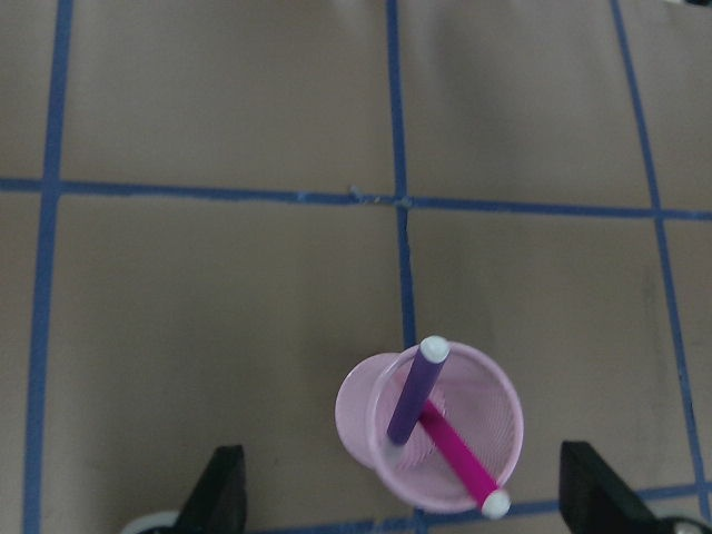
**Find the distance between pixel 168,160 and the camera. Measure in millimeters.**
Estimated at 366 millimeters.

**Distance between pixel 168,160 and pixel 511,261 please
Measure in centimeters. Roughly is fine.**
Straight line: 27 centimeters.

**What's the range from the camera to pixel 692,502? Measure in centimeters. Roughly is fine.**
About 42 centimeters from the camera.

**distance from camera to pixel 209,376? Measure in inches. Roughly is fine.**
Around 14 inches.

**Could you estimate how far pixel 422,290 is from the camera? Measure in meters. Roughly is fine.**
About 0.39 meters.

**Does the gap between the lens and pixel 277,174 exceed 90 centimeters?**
No

